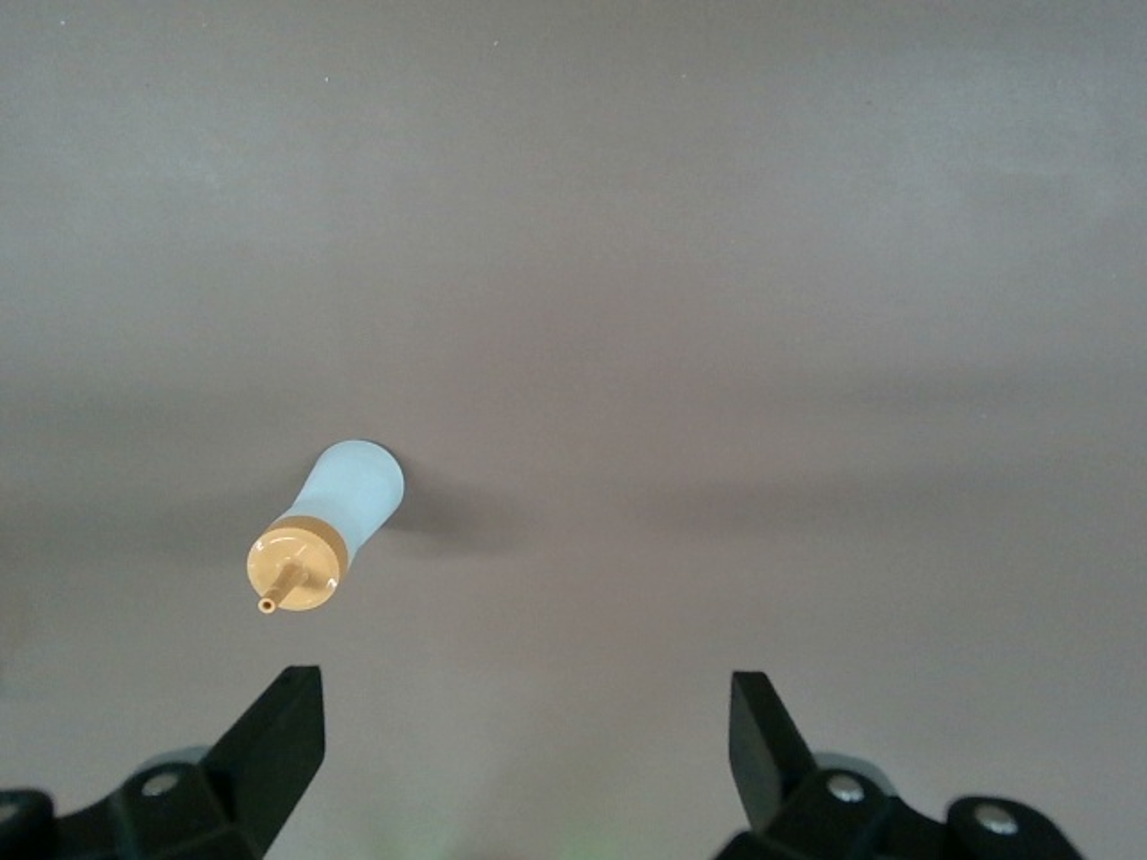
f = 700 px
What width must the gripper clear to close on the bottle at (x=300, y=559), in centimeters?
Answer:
5 centimetres.
